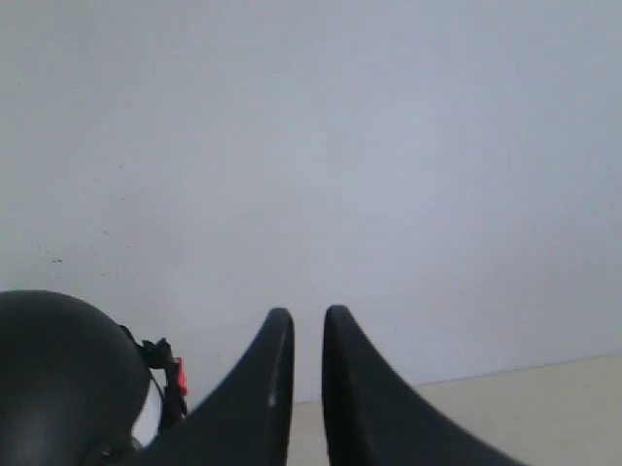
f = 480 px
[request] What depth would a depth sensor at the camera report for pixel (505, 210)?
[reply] 25.5 inches
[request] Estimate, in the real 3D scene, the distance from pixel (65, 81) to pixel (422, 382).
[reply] 26.3 inches
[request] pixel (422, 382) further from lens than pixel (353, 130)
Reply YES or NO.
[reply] YES
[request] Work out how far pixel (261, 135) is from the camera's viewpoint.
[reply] 24.8 inches
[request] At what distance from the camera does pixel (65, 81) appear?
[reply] 24.4 inches
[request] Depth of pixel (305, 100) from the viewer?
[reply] 24.0 inches
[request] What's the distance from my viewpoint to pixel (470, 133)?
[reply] 24.2 inches
